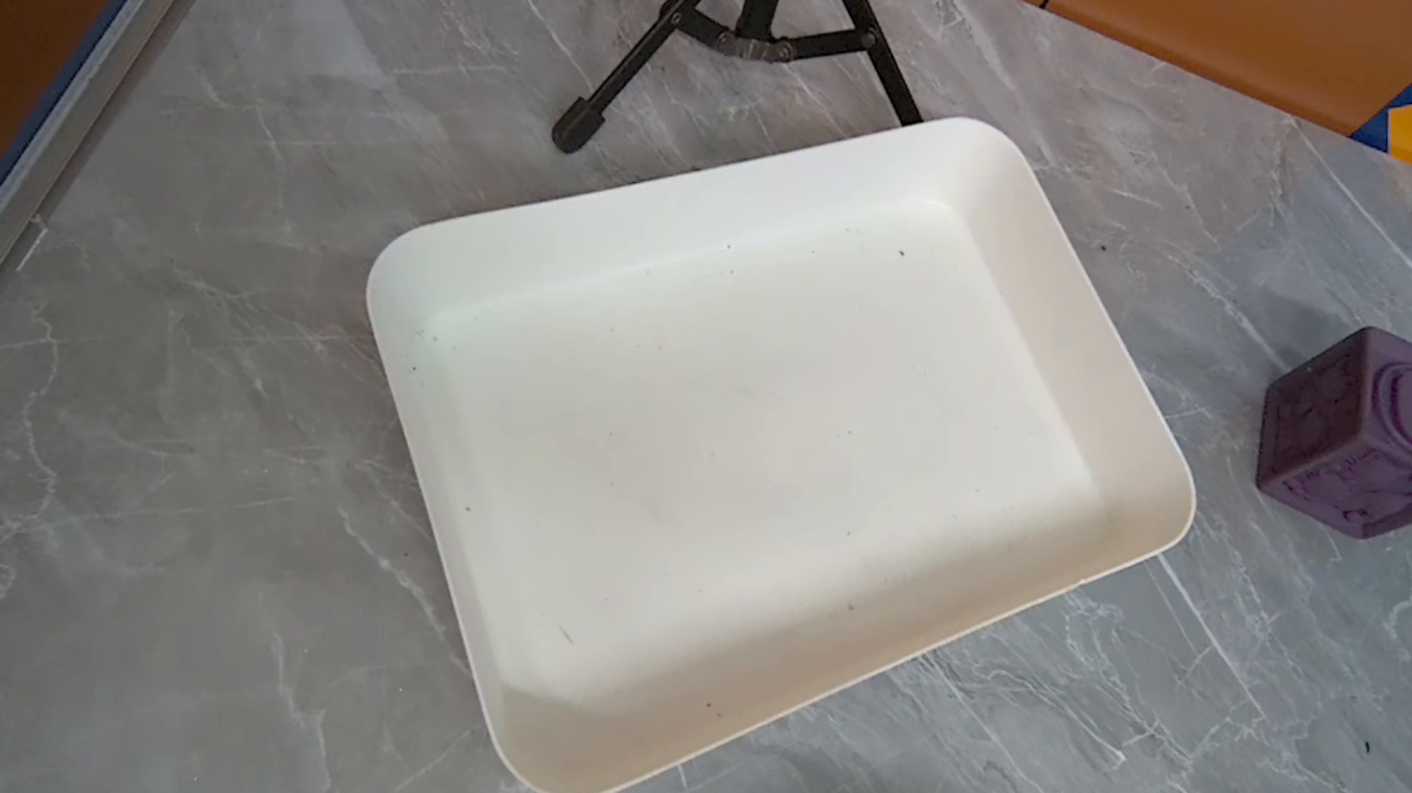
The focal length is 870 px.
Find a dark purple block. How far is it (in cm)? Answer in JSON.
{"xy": [1373, 421], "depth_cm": 35.1}
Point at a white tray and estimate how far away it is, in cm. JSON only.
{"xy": [783, 421], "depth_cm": 35.1}
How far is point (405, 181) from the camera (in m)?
0.353
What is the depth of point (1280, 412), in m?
0.399
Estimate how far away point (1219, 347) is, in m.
0.416
